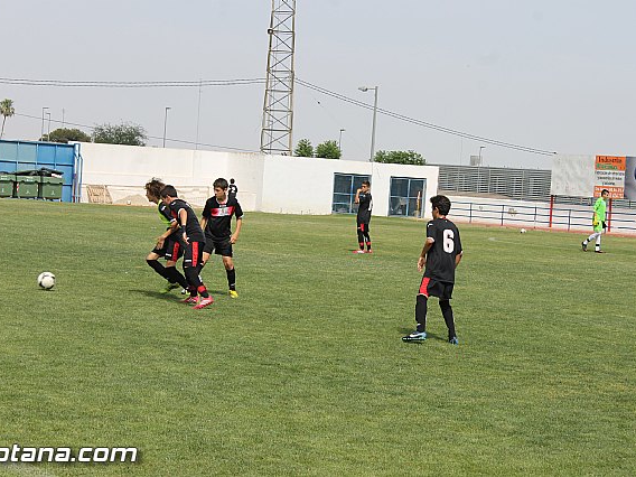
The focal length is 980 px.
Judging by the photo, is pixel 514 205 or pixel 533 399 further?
pixel 514 205

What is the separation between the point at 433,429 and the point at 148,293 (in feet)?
26.4

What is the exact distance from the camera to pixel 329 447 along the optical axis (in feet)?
23.3

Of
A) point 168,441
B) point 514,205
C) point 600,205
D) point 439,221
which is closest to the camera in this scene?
point 168,441

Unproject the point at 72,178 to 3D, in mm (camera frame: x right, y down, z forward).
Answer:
(-15254, -3718, 60942)

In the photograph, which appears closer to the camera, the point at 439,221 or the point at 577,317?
the point at 439,221

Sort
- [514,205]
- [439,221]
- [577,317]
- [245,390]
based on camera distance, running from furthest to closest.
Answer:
[514,205] > [577,317] > [439,221] > [245,390]

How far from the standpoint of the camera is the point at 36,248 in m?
21.7

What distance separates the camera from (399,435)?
7.59 m

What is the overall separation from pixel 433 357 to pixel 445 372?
846 mm

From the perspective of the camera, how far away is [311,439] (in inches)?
288

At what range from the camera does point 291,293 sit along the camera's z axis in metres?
16.1

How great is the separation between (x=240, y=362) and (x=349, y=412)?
218 cm

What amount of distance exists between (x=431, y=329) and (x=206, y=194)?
49.5 meters

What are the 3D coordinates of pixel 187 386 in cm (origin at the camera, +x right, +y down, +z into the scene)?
(-117, 133, 882)

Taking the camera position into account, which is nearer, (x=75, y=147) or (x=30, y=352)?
(x=30, y=352)

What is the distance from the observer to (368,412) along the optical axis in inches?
325

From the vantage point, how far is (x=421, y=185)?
66.9 meters

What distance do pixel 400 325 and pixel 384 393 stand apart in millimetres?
4274

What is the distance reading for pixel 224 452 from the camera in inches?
269

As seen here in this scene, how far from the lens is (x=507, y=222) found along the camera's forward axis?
191 ft

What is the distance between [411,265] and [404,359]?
41.0 feet

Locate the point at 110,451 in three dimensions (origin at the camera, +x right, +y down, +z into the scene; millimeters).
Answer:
(-1410, 1448, 6663)
